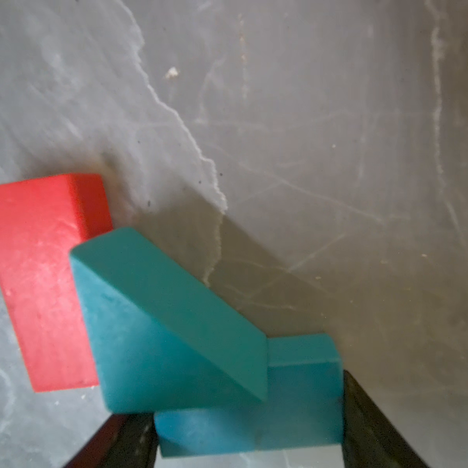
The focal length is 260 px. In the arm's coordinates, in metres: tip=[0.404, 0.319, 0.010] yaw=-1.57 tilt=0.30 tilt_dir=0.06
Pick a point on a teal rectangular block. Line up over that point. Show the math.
Teal rectangular block: pixel (302, 389)
Going straight down, the gripper lands at: (239, 383)
Error right in the picture ≈ 0.018 m
Error up in the picture ≈ 0.013 m (as if seen from straight overhead; perspective puts the point's pixel below the landing spot)
Picture right, in the arm's axes = (cos(yaw), sin(yaw)) = (cos(-1.57), sin(-1.57)) = (0.001, -1.000)
Picture up, in the arm's axes = (-sin(yaw), cos(yaw)) = (1.000, 0.001)
Move = error right × picture right + error up × picture up = 0.018 × (0.001, -1.000) + 0.013 × (1.000, 0.001) = (0.013, -0.018) m
Target = tip + move = (0.404, 0.319) + (0.013, -0.018) = (0.417, 0.301) m
Distance to move = √(0.013² + (-0.018)²) = 0.022 m
Lined up before the move (within 0.02 m)? 0.022 ≥ 0.02, so no
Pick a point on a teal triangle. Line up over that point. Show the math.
Teal triangle: pixel (160, 324)
Going straight down, the gripper lands at: (239, 383)
Error right in the picture ≈ -0.018 m
Error up in the picture ≈ 0.036 m
Picture right, in the arm's axes = (cos(yaw), sin(yaw)) = (cos(-1.57), sin(-1.57)) = (0.001, -1.000)
Picture up, in the arm's axes = (-sin(yaw), cos(yaw)) = (1.000, 0.001)
Move = error right × picture right + error up × picture up = -0.018 × (0.001, -1.000) + 0.036 × (1.000, 0.001) = (0.036, 0.018) m
Target = tip + move = (0.404, 0.319) + (0.036, 0.018) = (0.440, 0.337) m
Distance to move = √(0.036² + 0.018²) = 0.040 m
Lined up before the move (within 0.02 m)? 0.040 ≥ 0.02, so no
